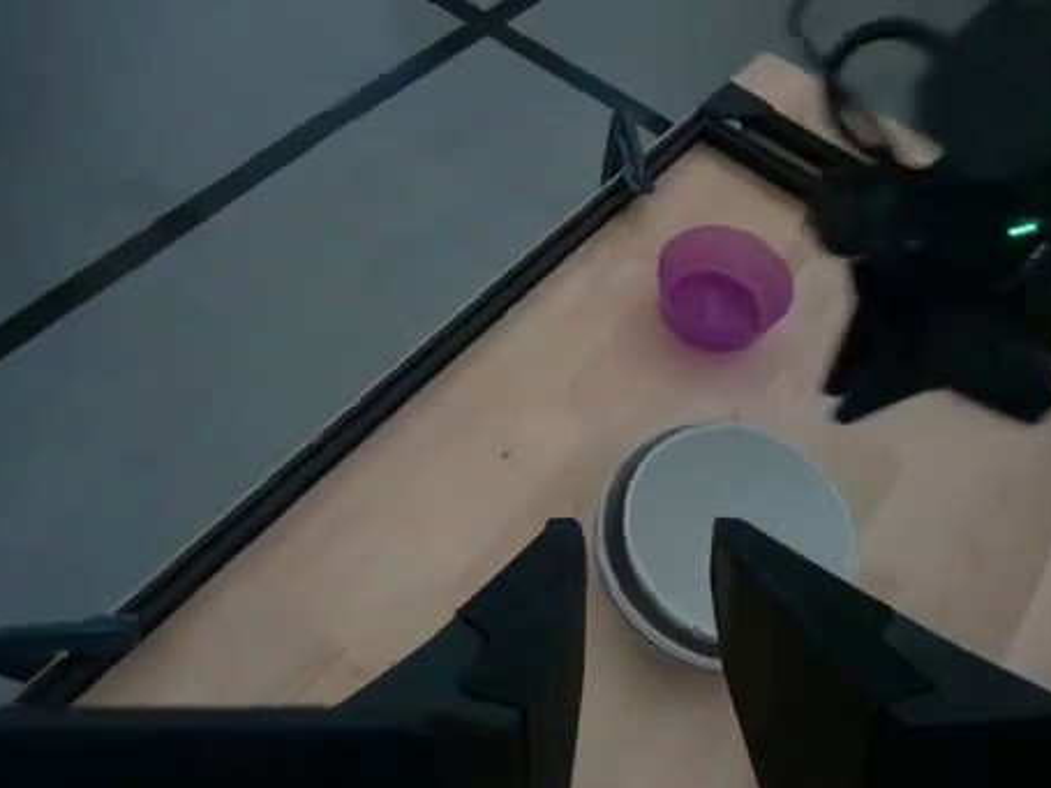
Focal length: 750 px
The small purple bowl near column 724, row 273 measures 122 millimetres across.
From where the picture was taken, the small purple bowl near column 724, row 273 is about 703 millimetres away.
